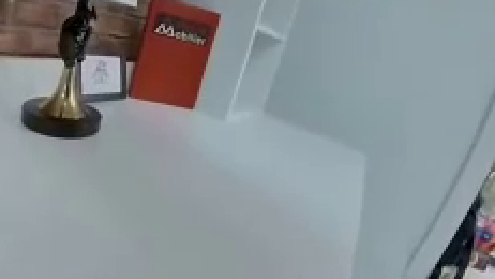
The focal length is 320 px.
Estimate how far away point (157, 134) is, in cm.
60.6
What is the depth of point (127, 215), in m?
0.34
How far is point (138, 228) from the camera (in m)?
0.32
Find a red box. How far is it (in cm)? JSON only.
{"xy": [178, 54], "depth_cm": 78.4}
